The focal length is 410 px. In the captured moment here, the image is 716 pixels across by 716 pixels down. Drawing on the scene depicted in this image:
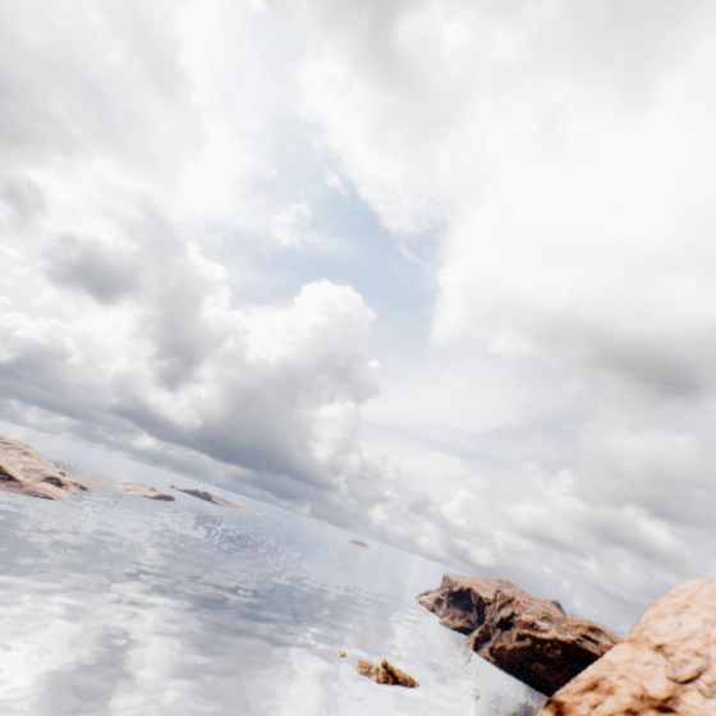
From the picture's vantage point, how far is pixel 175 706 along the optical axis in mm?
38324

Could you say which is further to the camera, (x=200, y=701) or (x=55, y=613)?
(x=55, y=613)

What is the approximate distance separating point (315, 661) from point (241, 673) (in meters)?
14.8

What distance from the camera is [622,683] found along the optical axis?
36.9 metres

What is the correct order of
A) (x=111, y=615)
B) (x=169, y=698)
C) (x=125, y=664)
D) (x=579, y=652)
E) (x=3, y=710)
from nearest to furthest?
(x=3, y=710) < (x=169, y=698) < (x=125, y=664) < (x=111, y=615) < (x=579, y=652)

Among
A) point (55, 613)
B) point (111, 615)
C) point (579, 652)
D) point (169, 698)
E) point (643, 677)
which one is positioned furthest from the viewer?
point (579, 652)

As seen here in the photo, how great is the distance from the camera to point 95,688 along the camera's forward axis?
3738 cm

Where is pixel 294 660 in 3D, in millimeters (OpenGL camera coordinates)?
(-9096, -44197, -57440)

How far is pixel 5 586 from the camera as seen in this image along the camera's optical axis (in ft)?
173

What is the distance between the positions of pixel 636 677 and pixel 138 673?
164ft

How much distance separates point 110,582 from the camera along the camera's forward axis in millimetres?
65521

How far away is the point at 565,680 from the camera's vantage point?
245ft

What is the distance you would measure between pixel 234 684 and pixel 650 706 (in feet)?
139

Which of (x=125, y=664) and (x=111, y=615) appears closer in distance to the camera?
(x=125, y=664)

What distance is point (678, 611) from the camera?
127 feet

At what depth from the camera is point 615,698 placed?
3623 cm

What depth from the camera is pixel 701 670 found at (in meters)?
33.3

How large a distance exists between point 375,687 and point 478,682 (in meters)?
29.4

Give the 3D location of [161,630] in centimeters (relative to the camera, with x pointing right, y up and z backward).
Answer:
(-2621, -3684, -5368)

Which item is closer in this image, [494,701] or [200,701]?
[200,701]

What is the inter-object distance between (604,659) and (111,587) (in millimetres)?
68485

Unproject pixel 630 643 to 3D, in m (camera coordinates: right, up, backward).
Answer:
(28.32, -29.71, -40.02)

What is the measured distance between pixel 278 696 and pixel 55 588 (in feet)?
116
